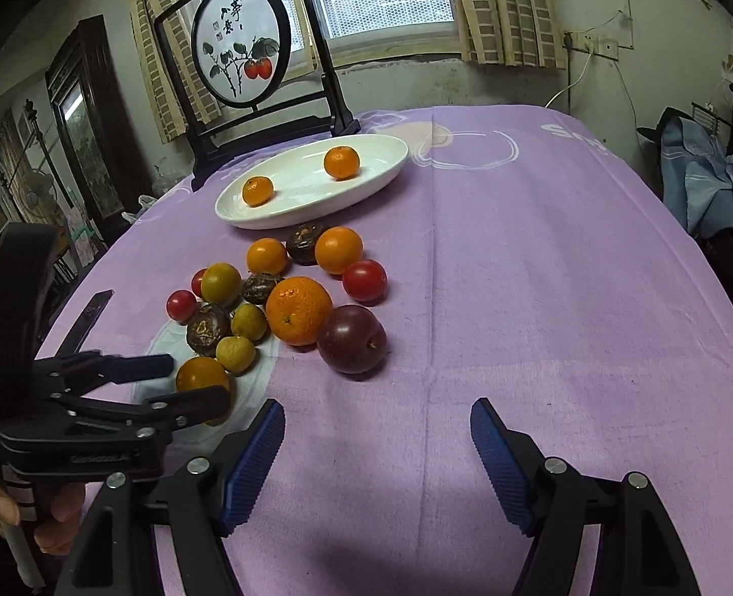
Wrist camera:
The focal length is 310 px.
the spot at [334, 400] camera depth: 16.8 centimetres
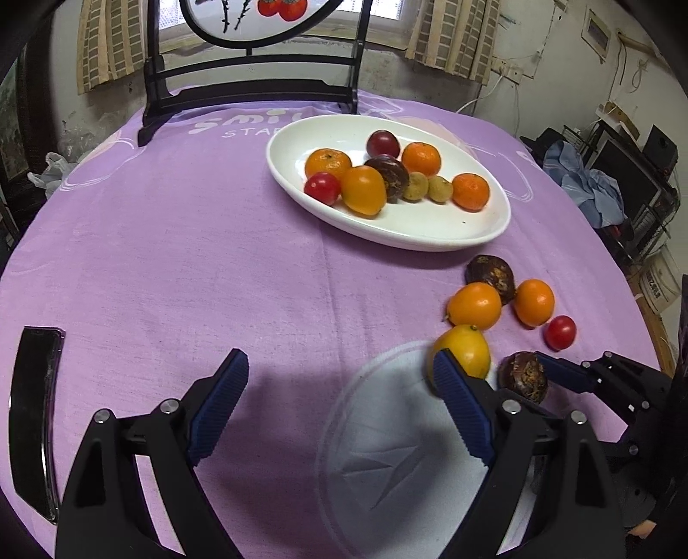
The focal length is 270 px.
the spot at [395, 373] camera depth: 14.6 centimetres
